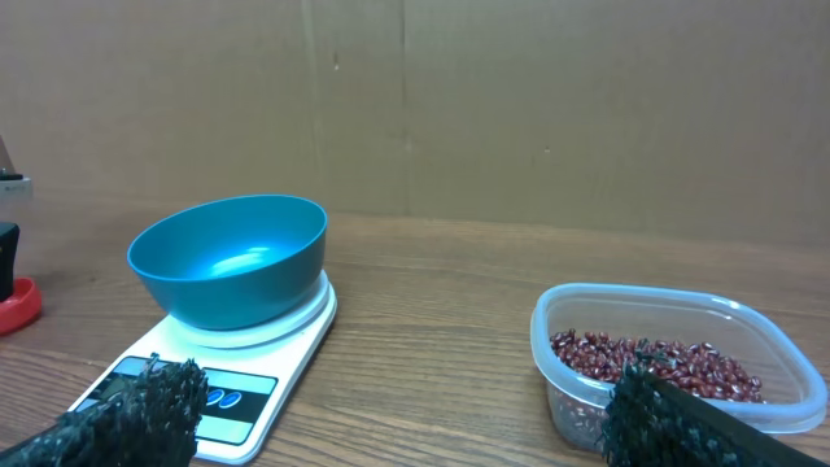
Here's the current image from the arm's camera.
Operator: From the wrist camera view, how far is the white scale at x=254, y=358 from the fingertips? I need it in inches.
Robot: 11.2 in
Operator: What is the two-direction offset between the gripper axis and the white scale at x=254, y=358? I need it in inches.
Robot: 5.0 in to the left, 6.4 in down
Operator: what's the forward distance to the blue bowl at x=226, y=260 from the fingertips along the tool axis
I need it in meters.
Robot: 0.315 m
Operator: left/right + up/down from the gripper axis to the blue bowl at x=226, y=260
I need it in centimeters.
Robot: 19.7 cm to the left, 14.0 cm down
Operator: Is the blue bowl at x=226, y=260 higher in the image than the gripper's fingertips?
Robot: yes
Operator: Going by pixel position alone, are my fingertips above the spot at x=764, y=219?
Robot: no
